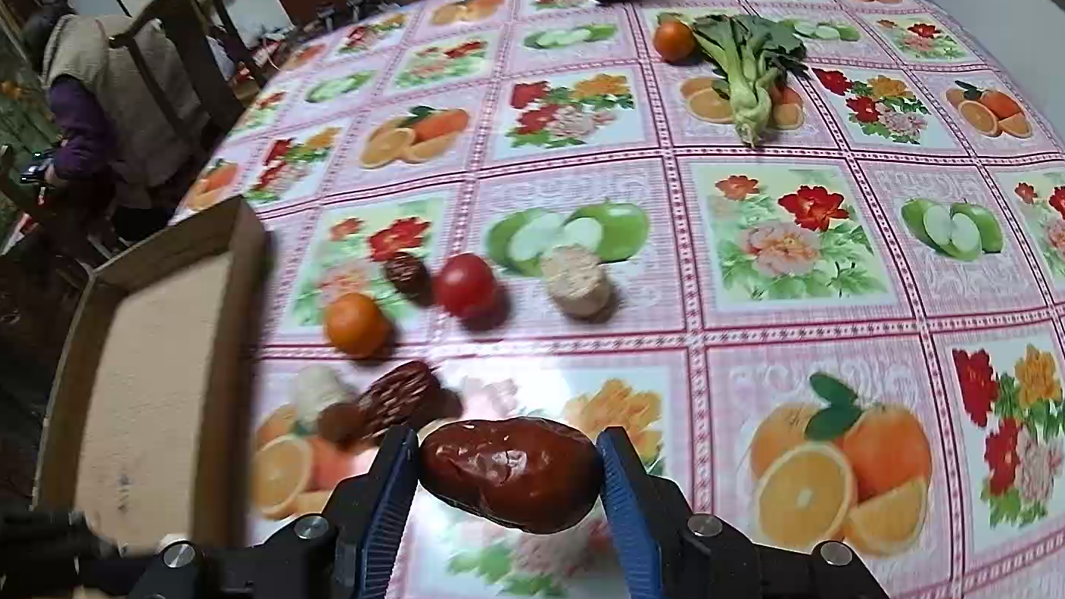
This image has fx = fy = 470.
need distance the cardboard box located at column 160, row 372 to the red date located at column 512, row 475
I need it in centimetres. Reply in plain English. As the crow flies, the cardboard box located at column 160, row 372 to the red date located at column 512, row 475 is 30.2 centimetres.
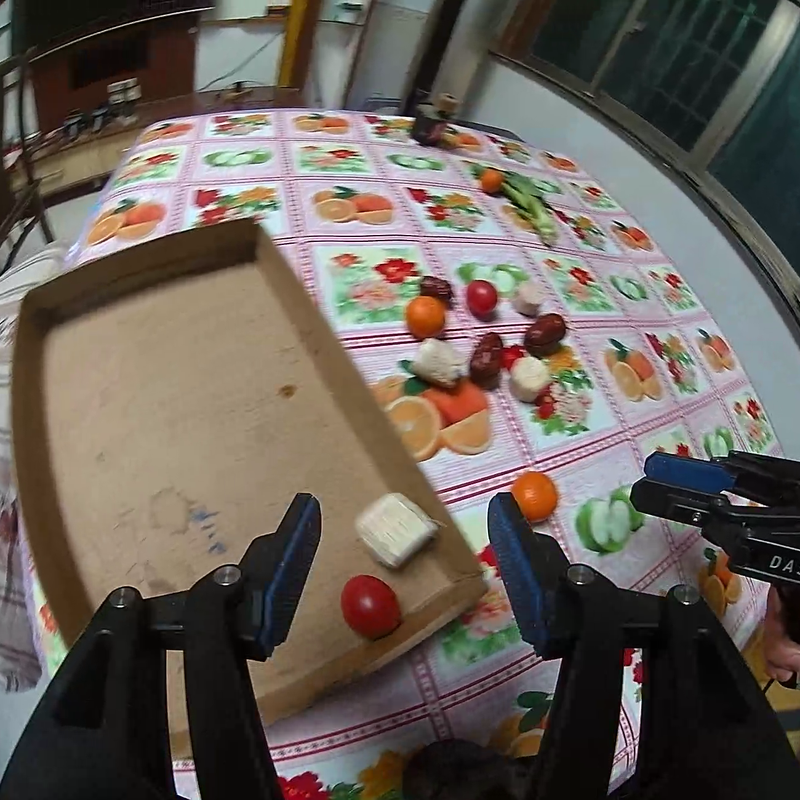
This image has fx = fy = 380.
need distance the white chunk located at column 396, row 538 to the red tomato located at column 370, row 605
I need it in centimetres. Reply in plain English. As the crow flies, the white chunk located at column 396, row 538 to the red tomato located at column 370, row 605 is 3.7 centimetres.
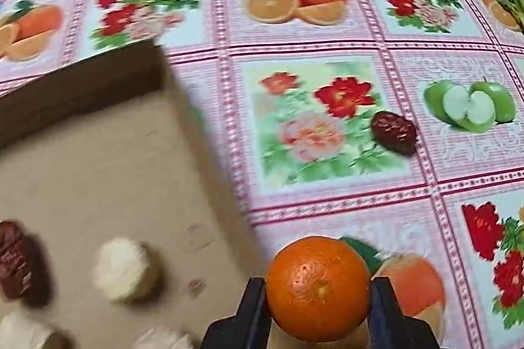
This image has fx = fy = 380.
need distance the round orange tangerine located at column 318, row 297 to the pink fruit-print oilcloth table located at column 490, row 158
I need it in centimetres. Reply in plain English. As the crow flies, the round orange tangerine located at column 318, row 297 to the pink fruit-print oilcloth table located at column 490, row 158 is 20.7 centimetres.
